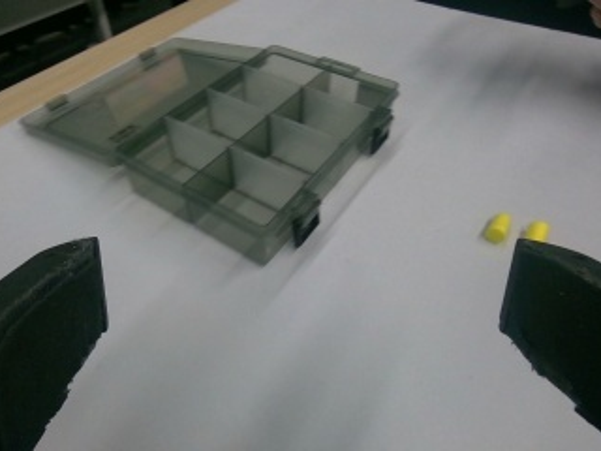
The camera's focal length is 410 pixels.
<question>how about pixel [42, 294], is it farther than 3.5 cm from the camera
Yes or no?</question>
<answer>Yes</answer>
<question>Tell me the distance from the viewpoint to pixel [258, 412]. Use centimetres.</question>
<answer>21.2 cm</answer>
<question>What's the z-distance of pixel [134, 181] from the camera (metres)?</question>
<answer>0.296 m</answer>
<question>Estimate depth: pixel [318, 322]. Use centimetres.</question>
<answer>24.7 cm</answer>
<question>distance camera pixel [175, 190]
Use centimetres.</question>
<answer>25.8 cm</answer>
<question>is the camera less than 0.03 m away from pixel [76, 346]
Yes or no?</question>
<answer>No</answer>
